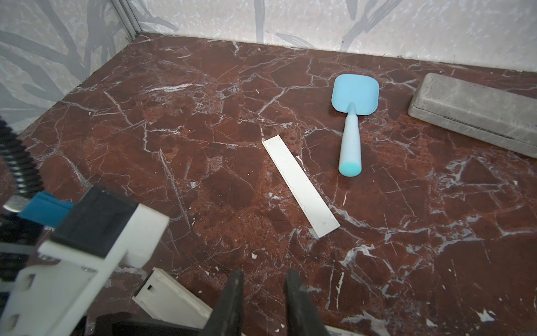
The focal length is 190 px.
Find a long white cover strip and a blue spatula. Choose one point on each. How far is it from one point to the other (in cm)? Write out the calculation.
Long white cover strip: at (317, 212), depth ≈ 22.9 cm
Blue spatula: at (355, 95), depth ≈ 31.3 cm
Difference in the image plane ≈ 18.7 cm
Depth difference = 31.3 - 22.9 = 8.4 cm
Straight-line distance = sqrt(difference in the image plane^2 + depth difference^2) = sqrt(18.7^2 + 8.4^2) = 20.5 cm
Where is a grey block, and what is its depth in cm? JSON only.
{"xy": [439, 98], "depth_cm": 26.5}
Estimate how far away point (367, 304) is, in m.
0.182
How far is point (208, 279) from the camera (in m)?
0.203
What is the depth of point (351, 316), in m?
0.178
